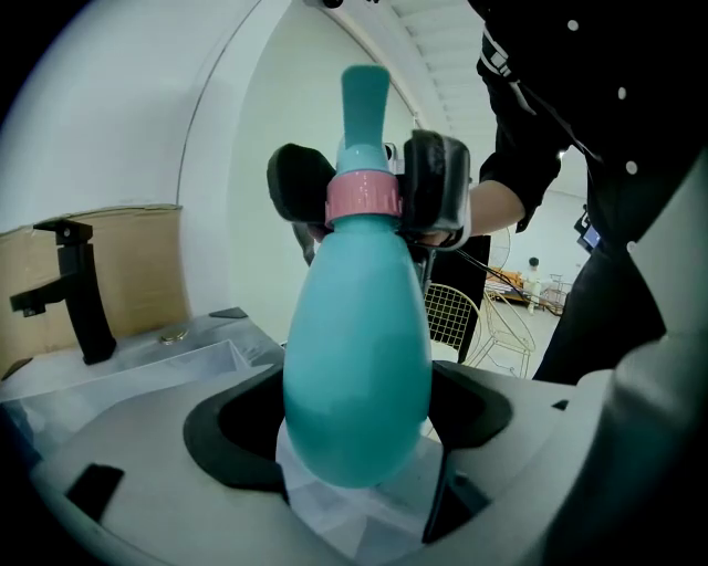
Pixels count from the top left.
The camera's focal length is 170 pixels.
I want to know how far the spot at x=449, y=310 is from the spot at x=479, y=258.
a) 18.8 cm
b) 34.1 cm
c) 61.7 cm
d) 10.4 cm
b
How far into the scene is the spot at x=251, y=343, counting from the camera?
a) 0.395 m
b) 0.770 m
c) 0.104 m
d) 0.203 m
d
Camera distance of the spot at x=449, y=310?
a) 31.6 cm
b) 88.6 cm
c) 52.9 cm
b
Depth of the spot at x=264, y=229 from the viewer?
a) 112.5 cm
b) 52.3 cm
b
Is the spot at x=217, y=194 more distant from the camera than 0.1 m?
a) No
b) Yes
b
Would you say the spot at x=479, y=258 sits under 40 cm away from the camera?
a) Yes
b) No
b
